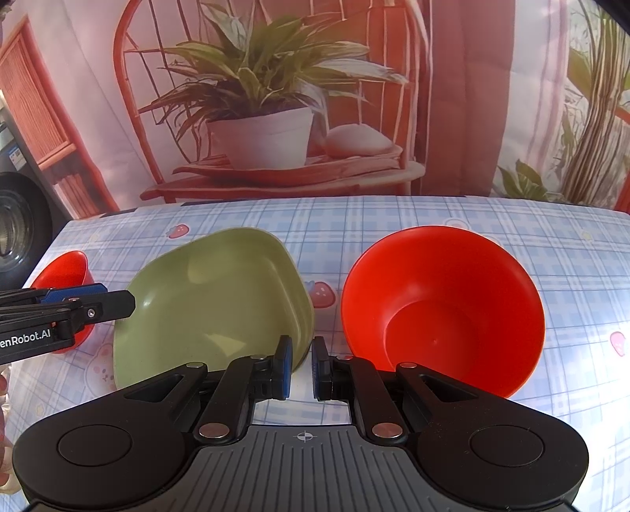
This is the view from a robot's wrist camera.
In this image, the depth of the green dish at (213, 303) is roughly 8.2 in.
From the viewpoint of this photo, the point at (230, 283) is 8.3 in away.
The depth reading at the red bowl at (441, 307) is 7.5 in.
